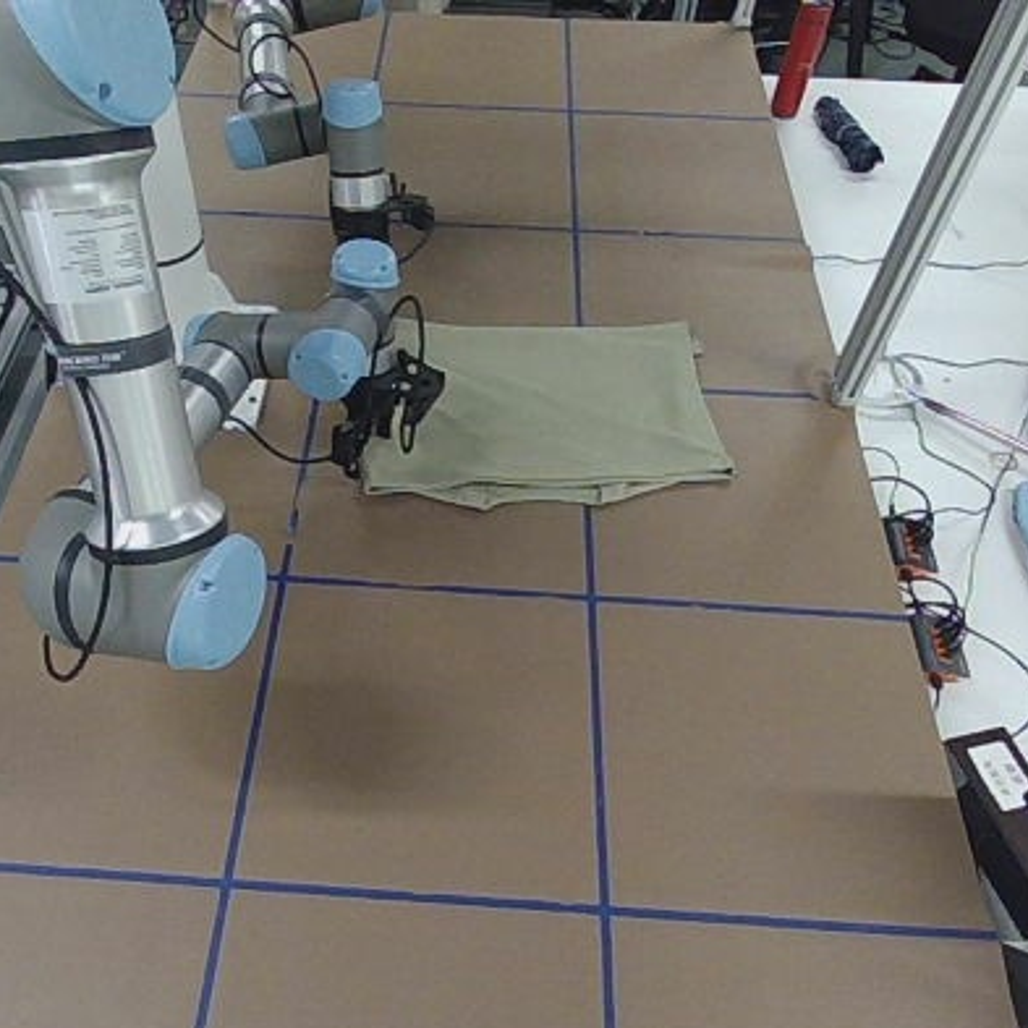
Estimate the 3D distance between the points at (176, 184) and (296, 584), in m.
0.524
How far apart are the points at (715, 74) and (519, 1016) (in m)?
1.941
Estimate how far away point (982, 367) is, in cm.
164.9
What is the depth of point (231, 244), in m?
1.664
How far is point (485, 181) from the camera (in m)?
1.783
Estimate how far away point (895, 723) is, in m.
1.129
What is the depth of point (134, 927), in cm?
99.4
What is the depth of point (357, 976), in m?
0.967
